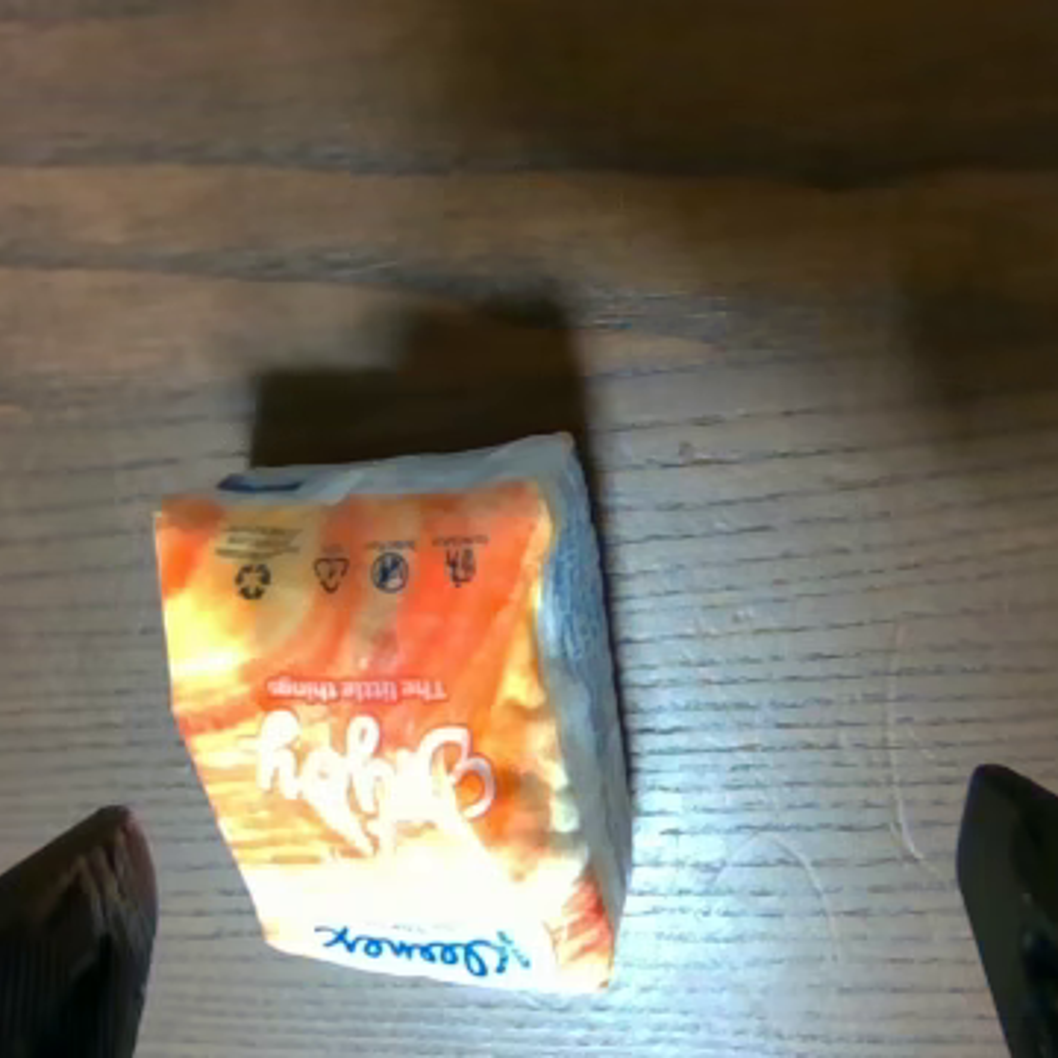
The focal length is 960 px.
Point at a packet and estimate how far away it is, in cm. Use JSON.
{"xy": [377, 586], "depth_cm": 11.1}
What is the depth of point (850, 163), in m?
0.119
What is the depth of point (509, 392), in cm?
13.4
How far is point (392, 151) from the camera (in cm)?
12.5
